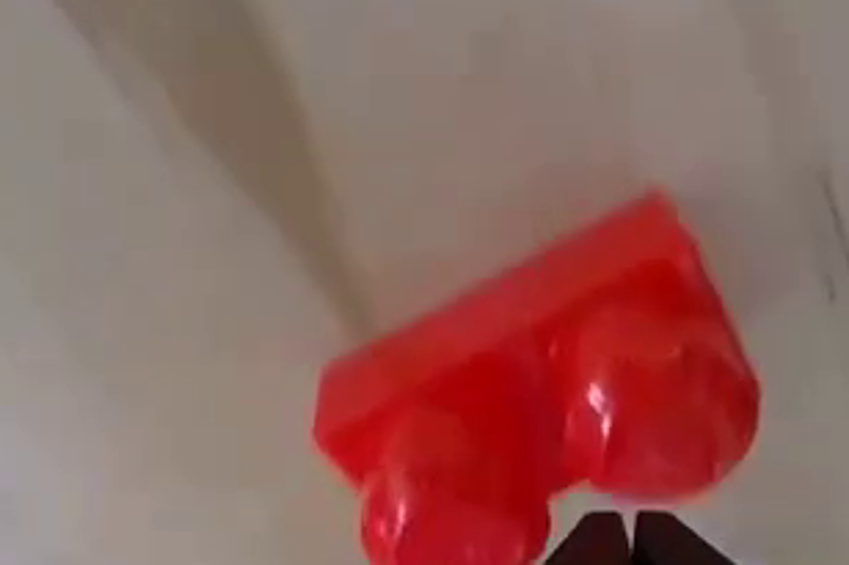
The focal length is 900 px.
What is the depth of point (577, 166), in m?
0.135
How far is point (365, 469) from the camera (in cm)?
13.1
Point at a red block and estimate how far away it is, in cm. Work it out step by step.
Pixel: (566, 381)
Opposite edges: (363, 491), (725, 317)
Size in pixels = √((725 − 363)² + (491 − 317)²) = 402 px
Real size ≈ 5.5 cm
Depth = focal length × real size / size in pixels = 900 × 5.5 / 402 = 12.3 cm
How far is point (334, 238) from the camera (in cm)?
13.6
